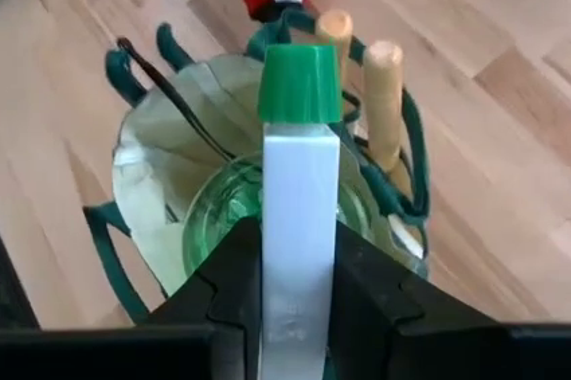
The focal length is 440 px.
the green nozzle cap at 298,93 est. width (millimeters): 14
